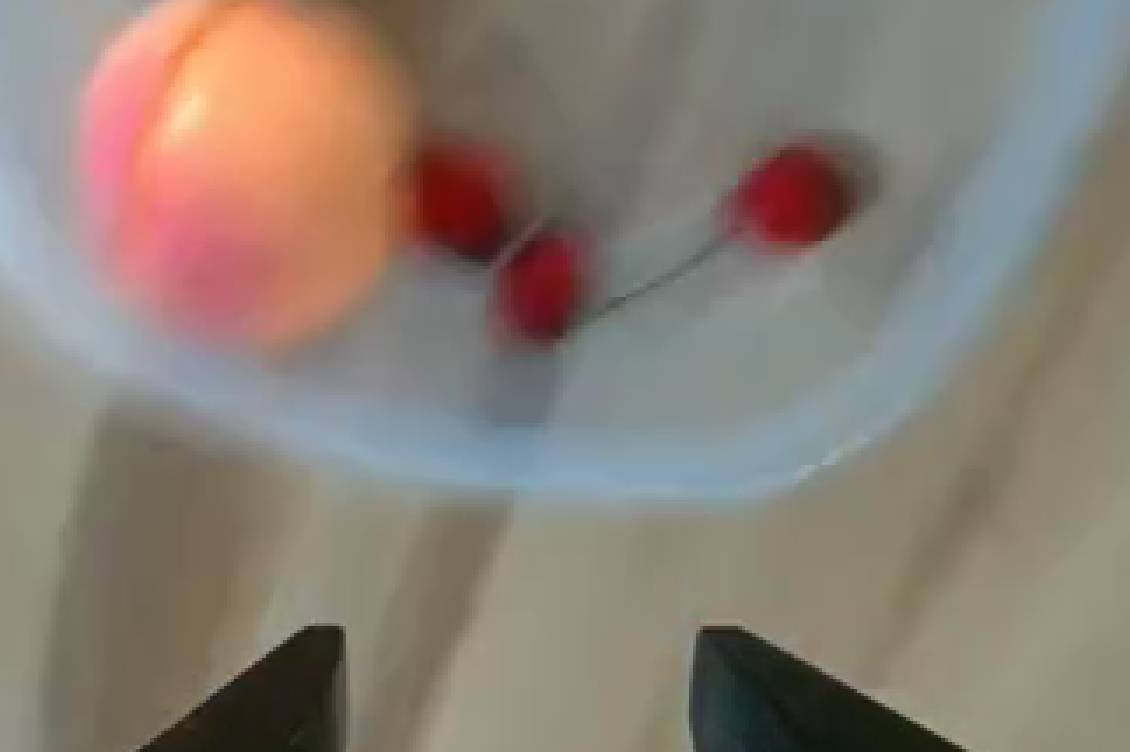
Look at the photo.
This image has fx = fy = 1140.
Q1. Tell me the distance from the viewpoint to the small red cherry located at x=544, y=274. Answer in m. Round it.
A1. About 0.21 m.

